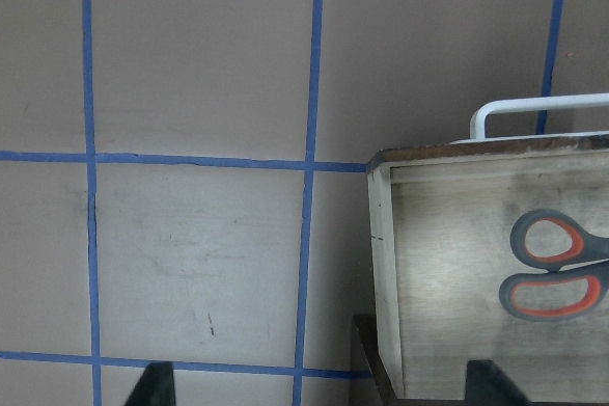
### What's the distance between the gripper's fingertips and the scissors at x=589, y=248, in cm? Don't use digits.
thirty-six centimetres

